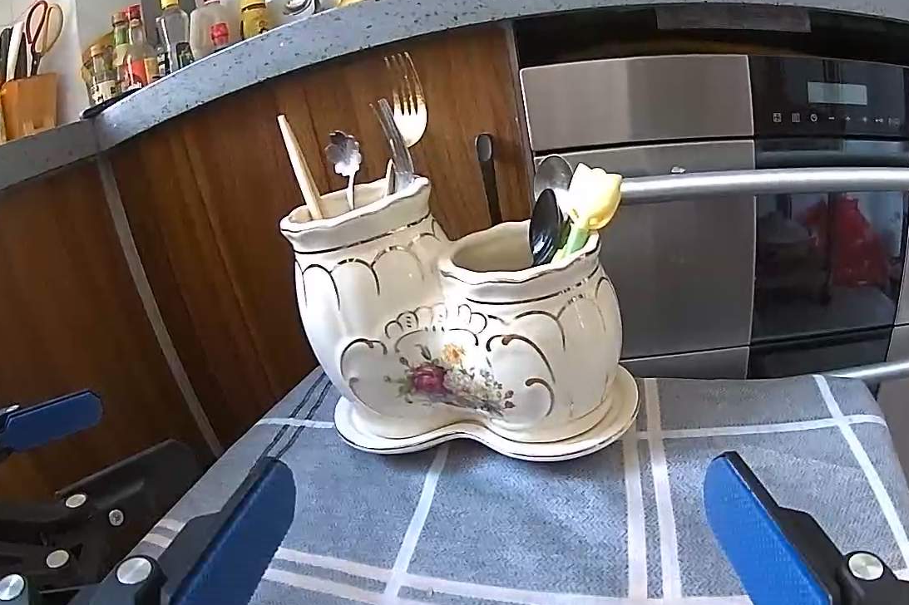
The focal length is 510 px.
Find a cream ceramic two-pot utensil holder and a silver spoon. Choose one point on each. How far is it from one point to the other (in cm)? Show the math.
Cream ceramic two-pot utensil holder: at (433, 333), depth ≈ 25.0 cm
Silver spoon: at (345, 153), depth ≈ 29.1 cm
Difference in the image plane ≈ 12.4 cm
Depth difference = 29.1 − 25.0 = 4.1 cm
Total distance = √(difference in the image plane² + depth difference²) = √(12.4² + 4.1²) = 13.1 cm
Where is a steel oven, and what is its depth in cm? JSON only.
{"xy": [817, 213], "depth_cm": 41.1}
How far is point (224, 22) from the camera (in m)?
0.782
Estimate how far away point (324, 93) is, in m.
0.410
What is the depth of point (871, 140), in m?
0.370
